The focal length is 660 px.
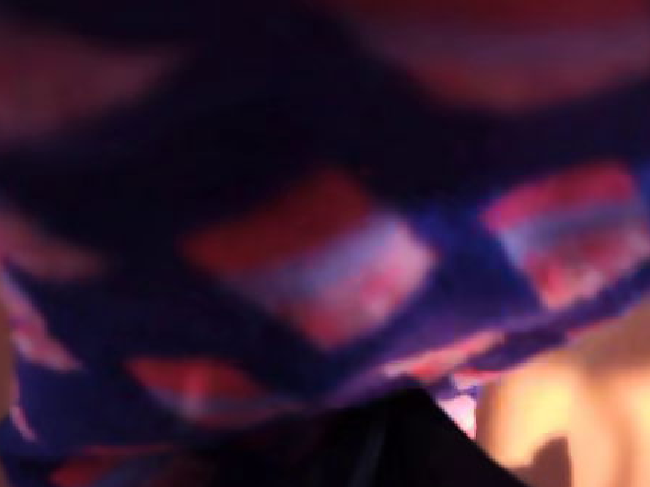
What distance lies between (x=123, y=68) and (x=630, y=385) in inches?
4.82

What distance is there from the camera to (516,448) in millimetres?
141

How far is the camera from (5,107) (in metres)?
0.12

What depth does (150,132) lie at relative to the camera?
0.377 ft

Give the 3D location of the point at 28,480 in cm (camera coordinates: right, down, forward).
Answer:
(-5.1, 4.1, 11.8)

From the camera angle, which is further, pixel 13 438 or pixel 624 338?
pixel 624 338

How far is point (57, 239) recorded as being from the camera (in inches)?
4.56

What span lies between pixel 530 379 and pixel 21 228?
0.10 metres

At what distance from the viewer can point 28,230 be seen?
0.12m

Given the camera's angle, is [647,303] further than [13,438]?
Yes

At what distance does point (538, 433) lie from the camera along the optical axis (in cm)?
14.1

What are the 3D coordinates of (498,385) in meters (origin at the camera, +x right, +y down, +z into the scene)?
(0.037, 0.030, 0.139)

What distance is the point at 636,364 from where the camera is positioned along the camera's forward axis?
5.69 inches

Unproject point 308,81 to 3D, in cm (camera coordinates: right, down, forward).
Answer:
(-0.3, -2.9, 12.1)

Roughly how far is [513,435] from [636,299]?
4.2cm

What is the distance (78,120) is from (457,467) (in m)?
0.08

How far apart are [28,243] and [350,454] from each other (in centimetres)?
6.4

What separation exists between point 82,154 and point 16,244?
0.062ft

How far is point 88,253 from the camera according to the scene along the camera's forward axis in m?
0.12

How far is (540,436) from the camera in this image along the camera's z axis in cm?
14.1
